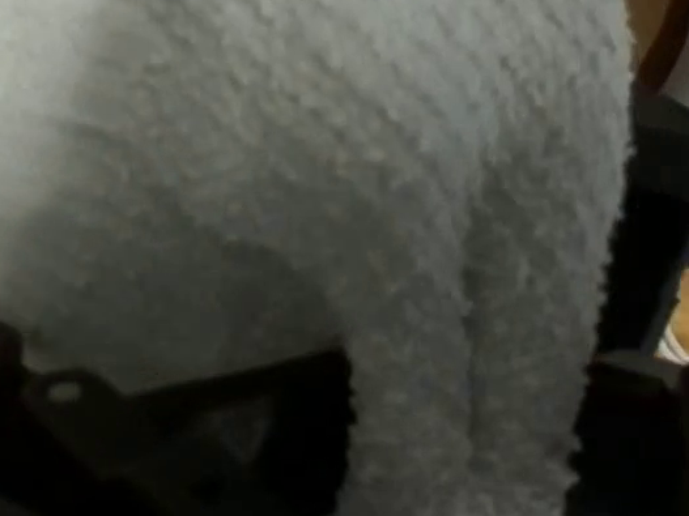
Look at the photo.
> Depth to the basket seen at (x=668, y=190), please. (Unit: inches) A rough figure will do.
7 inches
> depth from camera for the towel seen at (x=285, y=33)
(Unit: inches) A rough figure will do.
5 inches
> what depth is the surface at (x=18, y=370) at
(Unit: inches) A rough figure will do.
5 inches
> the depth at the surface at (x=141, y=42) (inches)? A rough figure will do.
5 inches
